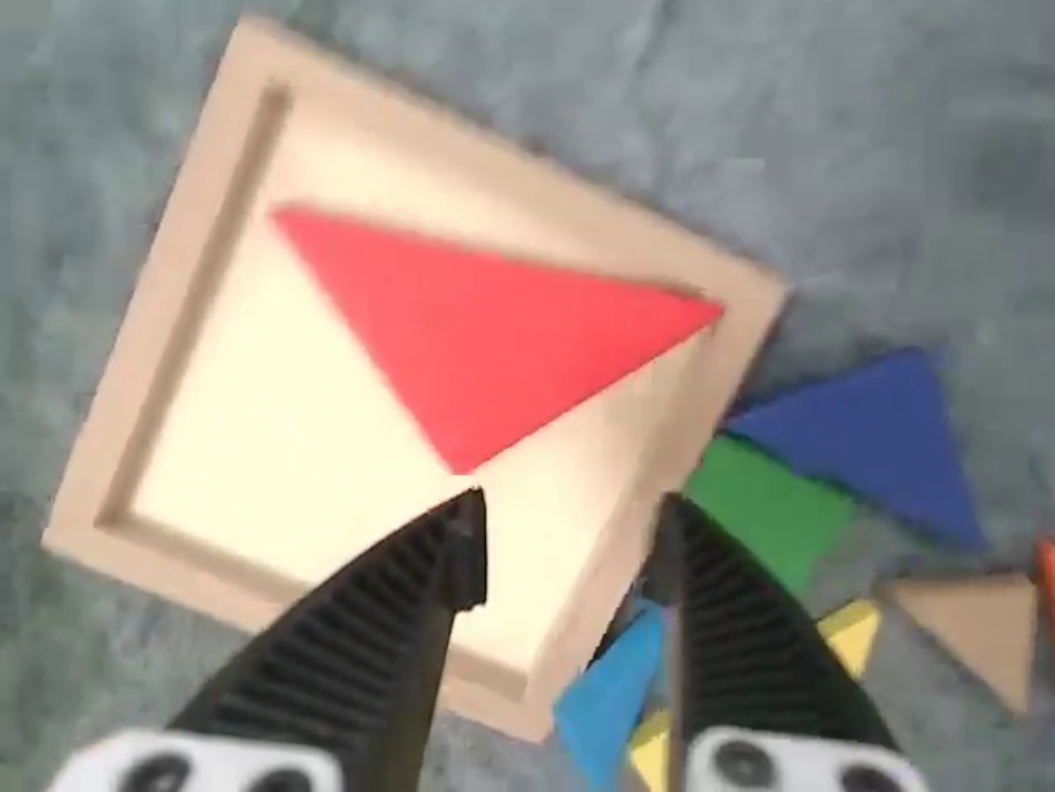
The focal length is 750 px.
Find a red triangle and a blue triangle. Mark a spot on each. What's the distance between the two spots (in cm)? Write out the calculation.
Red triangle: pixel (477, 340), depth: about 15.8 cm
Blue triangle: pixel (859, 444), depth: about 16.4 cm
Offset across the image: about 8.6 cm
Depth offset = 16.4 - 15.8 = 0.6 cm
Straight-line distance = sqrt(offset across the image^2 + depth offset^2) = sqrt(8.6^2 + 0.6^2) = 8.6 cm
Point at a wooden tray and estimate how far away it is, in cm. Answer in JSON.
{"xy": [493, 169], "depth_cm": 15.2}
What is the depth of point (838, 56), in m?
0.16
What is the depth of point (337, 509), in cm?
17.2
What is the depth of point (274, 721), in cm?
7.8
